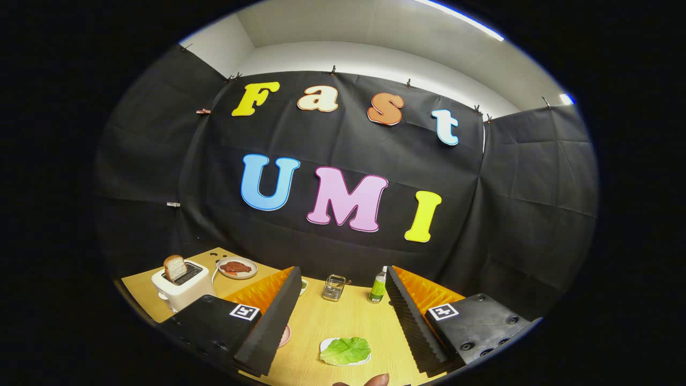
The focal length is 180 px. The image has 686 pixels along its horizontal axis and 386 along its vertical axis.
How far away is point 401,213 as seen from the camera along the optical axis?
87.4 centimetres

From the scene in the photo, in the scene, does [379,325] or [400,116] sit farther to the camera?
[400,116]

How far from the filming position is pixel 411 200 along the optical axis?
2.864ft

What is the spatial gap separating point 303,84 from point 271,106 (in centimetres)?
25.4

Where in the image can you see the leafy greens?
[346, 350]

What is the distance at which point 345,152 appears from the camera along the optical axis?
85.9 centimetres

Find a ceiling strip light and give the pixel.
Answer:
(462, 17)

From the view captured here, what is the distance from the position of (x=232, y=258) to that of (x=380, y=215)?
82.7cm

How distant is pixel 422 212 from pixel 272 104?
1.128 metres

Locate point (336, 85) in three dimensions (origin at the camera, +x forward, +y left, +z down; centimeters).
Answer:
(84.7, 6.9, -79.3)

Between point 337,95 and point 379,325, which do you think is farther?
point 337,95

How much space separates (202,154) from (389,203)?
1.241 meters

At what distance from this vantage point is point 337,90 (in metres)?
0.846

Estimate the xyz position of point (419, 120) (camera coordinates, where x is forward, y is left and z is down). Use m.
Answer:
(0.857, -0.408, -0.521)

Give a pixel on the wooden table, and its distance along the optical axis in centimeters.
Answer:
[343, 321], 49.6 centimeters

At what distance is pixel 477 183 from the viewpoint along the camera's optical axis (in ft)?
2.825

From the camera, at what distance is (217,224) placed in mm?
850

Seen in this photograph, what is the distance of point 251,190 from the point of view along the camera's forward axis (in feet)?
2.793

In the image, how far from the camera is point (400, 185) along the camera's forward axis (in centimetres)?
86.9

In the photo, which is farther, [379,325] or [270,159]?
[270,159]
